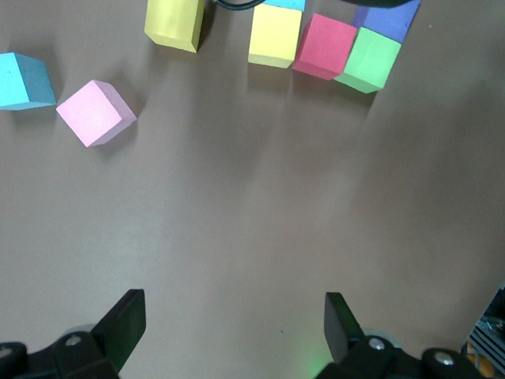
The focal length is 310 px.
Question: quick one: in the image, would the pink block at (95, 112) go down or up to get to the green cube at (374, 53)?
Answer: up

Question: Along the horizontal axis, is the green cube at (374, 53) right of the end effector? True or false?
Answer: true

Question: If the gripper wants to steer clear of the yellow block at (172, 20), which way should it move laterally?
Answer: right

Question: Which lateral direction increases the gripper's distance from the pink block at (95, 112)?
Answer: right

